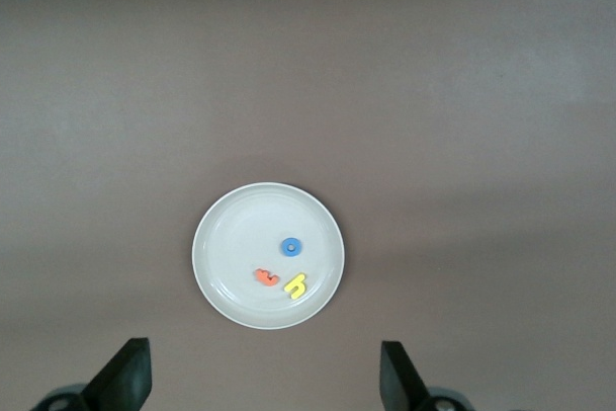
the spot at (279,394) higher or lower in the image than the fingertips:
Lower
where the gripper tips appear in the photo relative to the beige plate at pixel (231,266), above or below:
Below
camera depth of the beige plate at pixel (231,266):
53.4 centimetres
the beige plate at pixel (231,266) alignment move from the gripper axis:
Left 7.2 centimetres and down 6.4 centimetres
